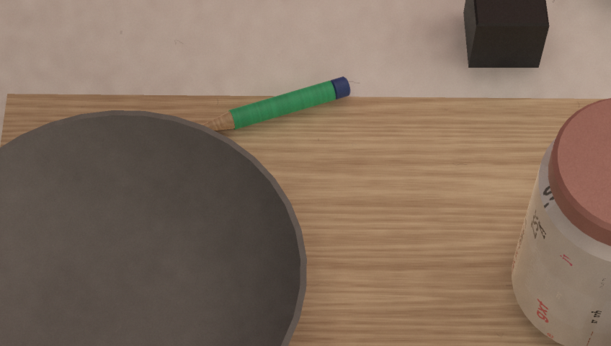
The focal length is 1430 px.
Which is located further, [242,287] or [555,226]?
[242,287]

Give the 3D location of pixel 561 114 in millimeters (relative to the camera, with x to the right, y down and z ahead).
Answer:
(136, -31, 761)

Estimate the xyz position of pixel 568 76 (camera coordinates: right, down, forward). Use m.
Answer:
(0.143, -0.052, 0.775)

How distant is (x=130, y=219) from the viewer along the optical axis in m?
0.716

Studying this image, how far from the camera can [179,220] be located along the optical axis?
0.713m

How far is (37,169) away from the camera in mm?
706

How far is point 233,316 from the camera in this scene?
0.684 metres

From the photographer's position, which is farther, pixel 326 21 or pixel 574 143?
pixel 326 21

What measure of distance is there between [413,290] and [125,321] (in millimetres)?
141

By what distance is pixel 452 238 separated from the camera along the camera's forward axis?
71.9 cm

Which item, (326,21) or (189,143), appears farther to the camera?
(326,21)

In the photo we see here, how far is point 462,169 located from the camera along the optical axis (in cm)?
74.1

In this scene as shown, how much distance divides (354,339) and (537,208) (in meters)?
0.116

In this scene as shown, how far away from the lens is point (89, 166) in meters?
0.714

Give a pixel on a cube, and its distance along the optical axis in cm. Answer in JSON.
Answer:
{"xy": [505, 32], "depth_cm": 75.1}

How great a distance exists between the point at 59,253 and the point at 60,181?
0.118 ft

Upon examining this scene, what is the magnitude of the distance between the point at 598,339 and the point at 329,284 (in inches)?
5.20

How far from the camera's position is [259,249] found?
0.691 m
